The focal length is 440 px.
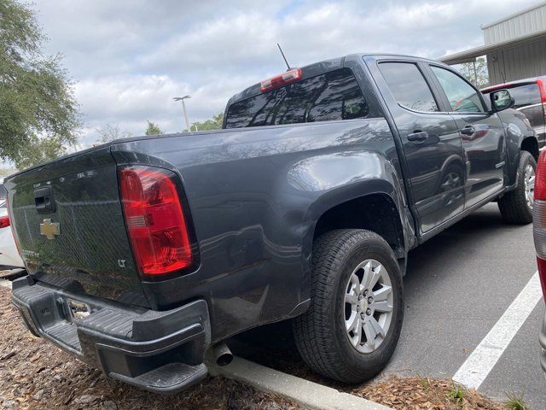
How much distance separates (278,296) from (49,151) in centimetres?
1886

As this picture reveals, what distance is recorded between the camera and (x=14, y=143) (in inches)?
578

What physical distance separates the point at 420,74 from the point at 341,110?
37.3 inches

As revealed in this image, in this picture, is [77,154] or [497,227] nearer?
[77,154]

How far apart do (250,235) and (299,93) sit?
179 centimetres

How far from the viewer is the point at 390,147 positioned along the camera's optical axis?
2.94 m

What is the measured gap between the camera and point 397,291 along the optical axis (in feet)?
8.95

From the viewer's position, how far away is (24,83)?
50.6ft

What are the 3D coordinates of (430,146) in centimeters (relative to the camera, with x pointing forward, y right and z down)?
(327, 117, -43)

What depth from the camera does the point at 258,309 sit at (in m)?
2.09

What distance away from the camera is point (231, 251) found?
194 cm

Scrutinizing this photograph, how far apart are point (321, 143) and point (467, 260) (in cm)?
257

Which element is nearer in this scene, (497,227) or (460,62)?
(497,227)

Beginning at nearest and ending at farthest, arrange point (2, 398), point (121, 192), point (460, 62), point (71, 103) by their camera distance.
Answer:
point (121, 192) < point (2, 398) < point (71, 103) < point (460, 62)

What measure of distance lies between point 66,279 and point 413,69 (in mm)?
3010

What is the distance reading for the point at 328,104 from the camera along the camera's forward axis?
10.9ft

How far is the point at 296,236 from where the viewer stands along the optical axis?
2.15m

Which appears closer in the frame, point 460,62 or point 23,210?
point 23,210

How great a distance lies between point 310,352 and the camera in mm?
2330

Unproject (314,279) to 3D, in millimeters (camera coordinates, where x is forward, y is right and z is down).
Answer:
(2316, 217, 391)

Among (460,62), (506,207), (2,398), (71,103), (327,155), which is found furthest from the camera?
(460,62)

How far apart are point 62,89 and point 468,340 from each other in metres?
17.7

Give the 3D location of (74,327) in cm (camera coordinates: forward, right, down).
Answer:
(231, -104, 64)
